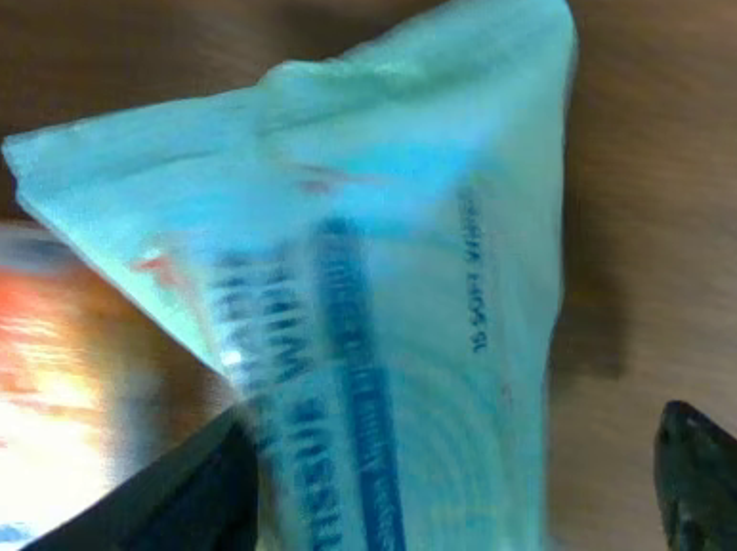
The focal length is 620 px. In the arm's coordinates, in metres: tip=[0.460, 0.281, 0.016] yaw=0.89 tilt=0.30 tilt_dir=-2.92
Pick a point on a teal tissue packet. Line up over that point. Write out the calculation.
Teal tissue packet: at (315, 210)
Going straight down, the gripper lands at: (459, 432)
Error right in the picture ≈ -0.018 m
Error up in the picture ≈ 0.036 m
Picture right, in the arm's axes = (cos(yaw), sin(yaw)) = (cos(0.89), sin(0.89)) = (0.629, 0.777)
Picture up, in the arm's axes = (-sin(yaw), cos(yaw)) = (-0.777, 0.629)
Move = error right × picture right + error up × picture up = -0.018 × (0.629, 0.777) + 0.036 × (-0.777, 0.629) = (-0.039, 0.009) m
New position = tip + move = (0.460, 0.281) + (-0.039, 0.009) = (0.421, 0.290) m
Distance to move = √((-0.039)² + 0.009²) = 0.040 m
Lined up already (within 0.02 m)? 0.040 ≥ 0.02, so no
